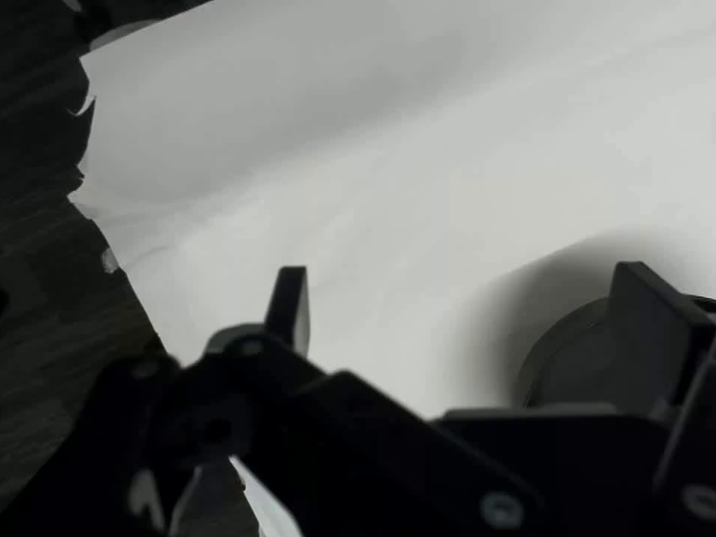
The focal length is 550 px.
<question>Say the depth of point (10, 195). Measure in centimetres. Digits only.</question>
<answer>112.5</answer>
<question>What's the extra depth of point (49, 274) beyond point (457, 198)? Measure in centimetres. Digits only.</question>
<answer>80.2</answer>
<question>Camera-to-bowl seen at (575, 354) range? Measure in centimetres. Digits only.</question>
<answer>34.4</answer>
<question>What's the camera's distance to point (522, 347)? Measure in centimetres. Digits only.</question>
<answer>37.0</answer>
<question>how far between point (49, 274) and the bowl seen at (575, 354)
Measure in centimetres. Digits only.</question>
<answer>112.2</answer>
